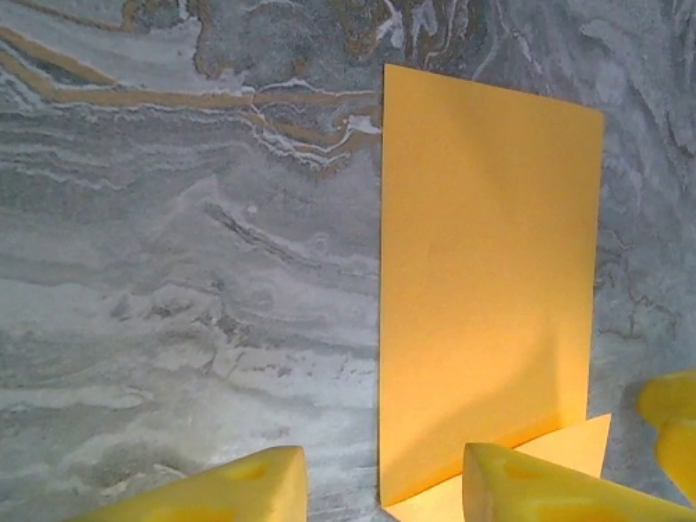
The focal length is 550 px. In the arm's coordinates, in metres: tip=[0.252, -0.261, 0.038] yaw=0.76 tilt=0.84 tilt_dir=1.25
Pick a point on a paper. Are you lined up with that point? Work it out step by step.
Paper: at (489, 167)
Spot straight below the gripper: (294, 433)
Gap right in the picture ≈ 0.062 m
Gap up in the picture ≈ 0.058 m
Picture right, in the arm's axes = (cos(yaw), sin(yaw)) = (cos(0.76), sin(0.76)) = (0.725, 0.689)
Picture up, in the arm's axes = (-sin(yaw), cos(yaw)) = (-0.689, 0.725)
Move = gap right × picture right + gap up × picture up = 0.062 × (0.725, 0.689) + 0.058 × (-0.689, 0.725) = (0.005, 0.085) m
New position = tip + move = (0.252, -0.261) + (0.005, 0.085) = (0.257, -0.176) m
Length of the move = √(0.005² + 0.085²) = 0.085 m
Lined up (within 0.02 m)? 0.085 ≥ 0.02, so no
